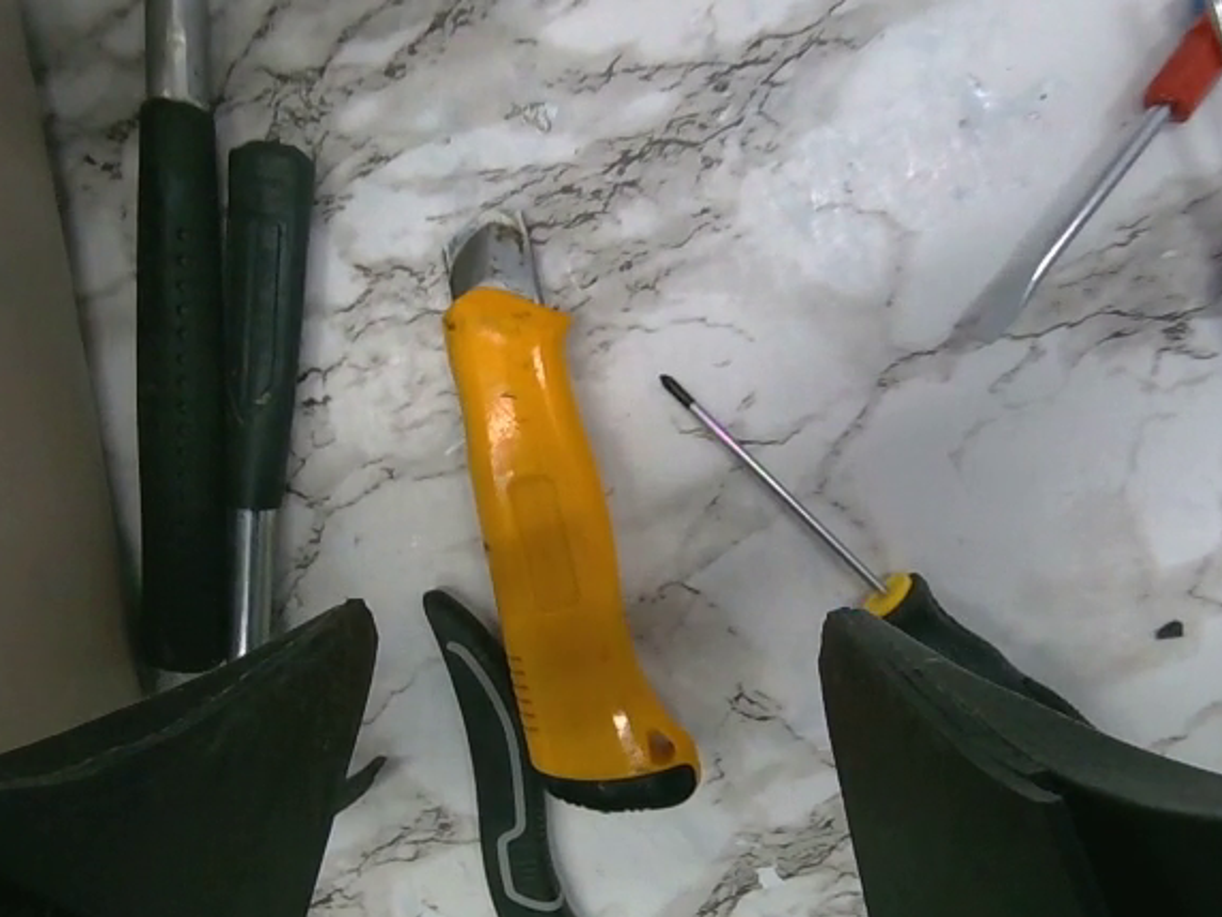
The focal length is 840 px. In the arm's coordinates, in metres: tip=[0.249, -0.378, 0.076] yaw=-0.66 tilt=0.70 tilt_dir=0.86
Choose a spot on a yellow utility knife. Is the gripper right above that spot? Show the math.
Yellow utility knife: pixel (550, 565)
Spot straight below the gripper: (601, 572)
Error right in the image ≈ -0.012 m
Error up in the image ≈ 0.002 m
Image right, in the arm's axes = (cos(yaw), sin(yaw)) = (cos(-0.66), sin(-0.66)) = (0.790, -0.613)
Image up, in the arm's axes = (-sin(yaw), cos(yaw)) = (0.613, 0.790)
Move = error right × image right + error up × image up = -0.012 × (0.790, -0.613) + 0.002 × (0.613, 0.790) = (-0.008, 0.009) m
Goal = tip + move = (0.249, -0.378) + (-0.008, 0.009) = (0.241, -0.369) m
Distance to move = √((-0.008)² + 0.009²) = 0.012 m
Lined up (within 0.02 m)? 0.012 < 0.02, so yes
